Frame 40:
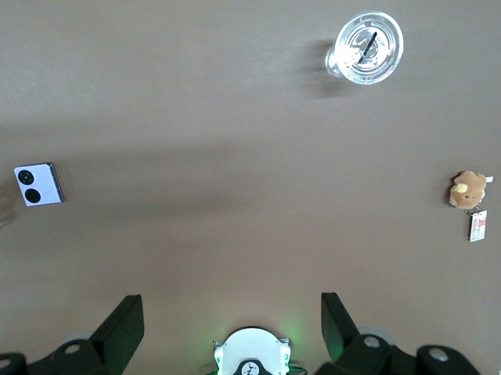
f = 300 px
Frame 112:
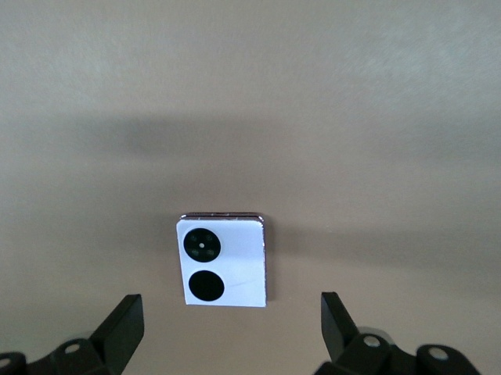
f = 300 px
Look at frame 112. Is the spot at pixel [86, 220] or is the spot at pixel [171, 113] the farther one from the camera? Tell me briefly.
The spot at pixel [86, 220], I'd say.
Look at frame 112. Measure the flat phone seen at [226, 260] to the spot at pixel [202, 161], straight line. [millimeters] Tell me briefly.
About 83 mm.
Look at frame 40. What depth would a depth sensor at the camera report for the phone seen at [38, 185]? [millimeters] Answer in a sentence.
The depth is 612 mm.
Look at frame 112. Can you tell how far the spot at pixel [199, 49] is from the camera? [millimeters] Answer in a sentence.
The spot at pixel [199, 49] sits about 223 mm away.
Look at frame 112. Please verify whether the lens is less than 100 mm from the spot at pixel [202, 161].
no
